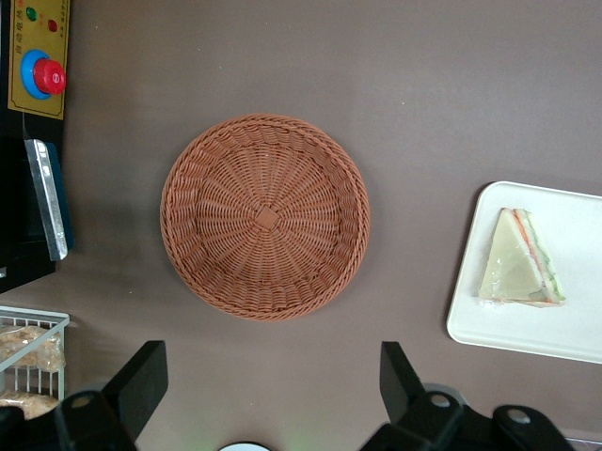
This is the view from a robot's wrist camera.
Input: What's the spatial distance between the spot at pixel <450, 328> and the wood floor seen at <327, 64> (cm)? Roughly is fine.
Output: No wood floor in view
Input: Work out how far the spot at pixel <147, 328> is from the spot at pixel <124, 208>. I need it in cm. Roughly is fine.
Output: 20
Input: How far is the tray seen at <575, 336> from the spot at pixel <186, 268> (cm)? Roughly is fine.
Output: 63
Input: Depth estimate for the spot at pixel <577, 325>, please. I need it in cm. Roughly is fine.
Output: 59
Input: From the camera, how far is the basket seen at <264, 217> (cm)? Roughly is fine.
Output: 55
